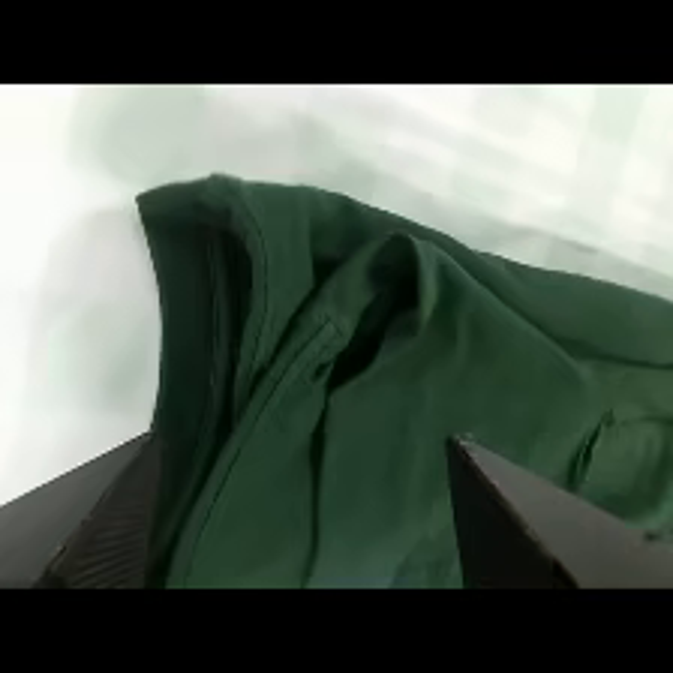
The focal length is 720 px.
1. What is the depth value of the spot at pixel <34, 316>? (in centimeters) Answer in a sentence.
The camera is separated from the spot at pixel <34, 316> by 22.0 centimeters.
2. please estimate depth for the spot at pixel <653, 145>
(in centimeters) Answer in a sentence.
From where the picture was taken, the spot at pixel <653, 145> is about 36.5 centimeters away.
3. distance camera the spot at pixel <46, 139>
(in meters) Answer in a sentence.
The spot at pixel <46, 139> lies at roughly 0.207 meters from the camera.
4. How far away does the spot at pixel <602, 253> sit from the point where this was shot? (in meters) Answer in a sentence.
The spot at pixel <602, 253> is at a depth of 0.372 meters.
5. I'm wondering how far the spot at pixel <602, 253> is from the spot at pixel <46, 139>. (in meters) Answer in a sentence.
The vector from the spot at pixel <46, 139> to the spot at pixel <602, 253> has a length of 0.280 meters.
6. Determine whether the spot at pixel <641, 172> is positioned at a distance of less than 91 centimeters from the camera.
yes
